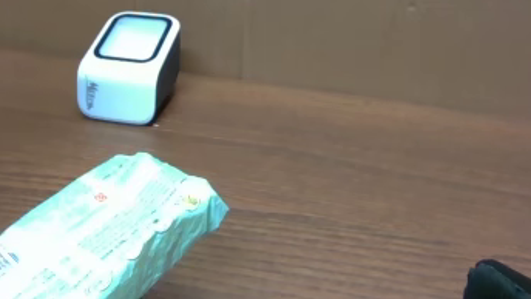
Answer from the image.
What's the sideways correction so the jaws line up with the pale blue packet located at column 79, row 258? 6.0 cm to the left.
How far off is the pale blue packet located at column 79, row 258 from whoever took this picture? 20.0 cm.
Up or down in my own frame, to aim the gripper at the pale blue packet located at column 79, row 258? Down.
